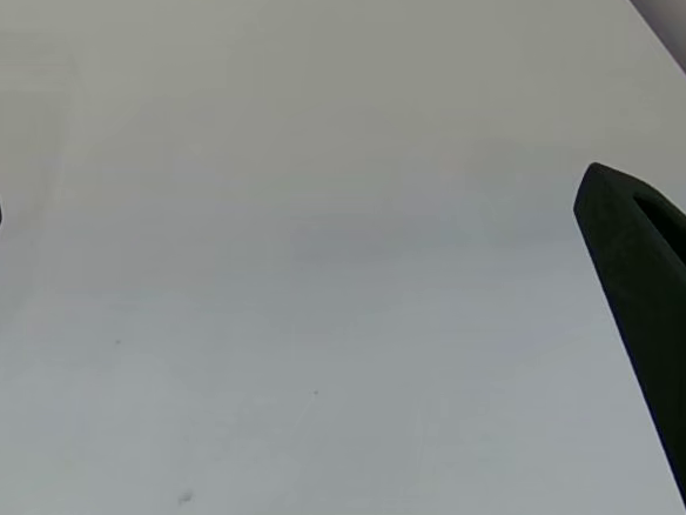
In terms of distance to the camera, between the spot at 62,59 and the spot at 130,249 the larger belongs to the spot at 62,59.
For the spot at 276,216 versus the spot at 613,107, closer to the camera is the spot at 276,216.
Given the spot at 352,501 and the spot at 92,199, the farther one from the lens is the spot at 92,199.
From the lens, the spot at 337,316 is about 332 mm away.
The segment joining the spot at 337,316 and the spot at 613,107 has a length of 231 mm.
